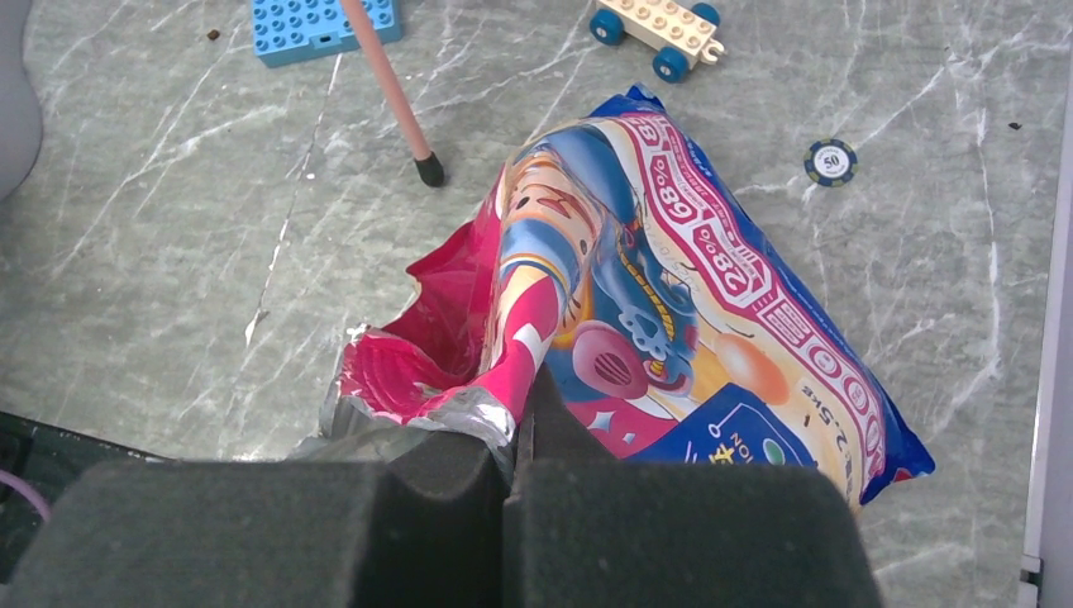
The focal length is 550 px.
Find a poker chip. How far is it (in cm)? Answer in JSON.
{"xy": [831, 162], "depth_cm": 43.4}
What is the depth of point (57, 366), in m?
0.464
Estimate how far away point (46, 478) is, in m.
0.446
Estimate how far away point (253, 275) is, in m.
0.462
